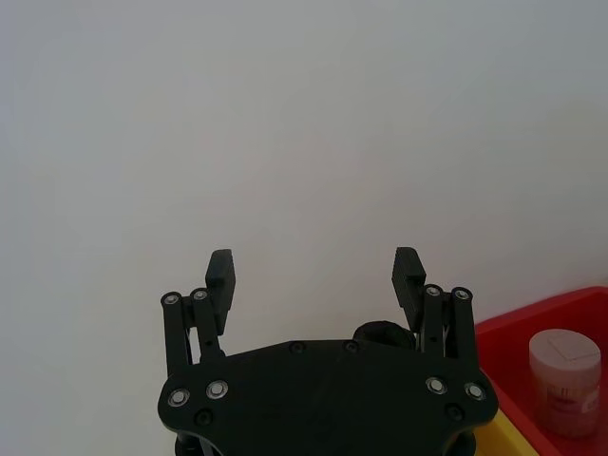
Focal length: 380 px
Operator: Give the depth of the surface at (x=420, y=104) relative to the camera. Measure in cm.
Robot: Depth: 31.5 cm.
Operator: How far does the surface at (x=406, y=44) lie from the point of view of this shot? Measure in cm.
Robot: That's 30.0 cm.
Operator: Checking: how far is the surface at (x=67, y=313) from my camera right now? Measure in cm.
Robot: It's about 28.5 cm away.
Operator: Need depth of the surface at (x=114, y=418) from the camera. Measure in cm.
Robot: The camera is 31.3 cm from the surface at (x=114, y=418).
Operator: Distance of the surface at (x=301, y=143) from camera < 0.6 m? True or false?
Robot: true
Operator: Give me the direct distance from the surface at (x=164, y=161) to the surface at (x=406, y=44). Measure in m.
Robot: Somewhere around 0.212 m.
